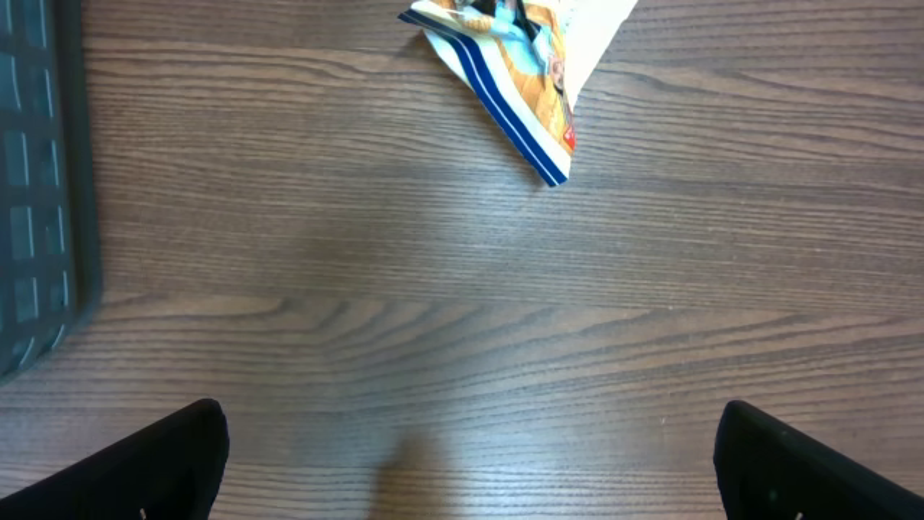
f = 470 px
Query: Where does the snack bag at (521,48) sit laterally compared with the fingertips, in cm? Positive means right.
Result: +3.1
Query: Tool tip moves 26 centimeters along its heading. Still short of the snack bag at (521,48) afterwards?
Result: nope
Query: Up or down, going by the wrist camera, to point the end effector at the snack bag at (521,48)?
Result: up
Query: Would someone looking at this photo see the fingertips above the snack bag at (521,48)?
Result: nope
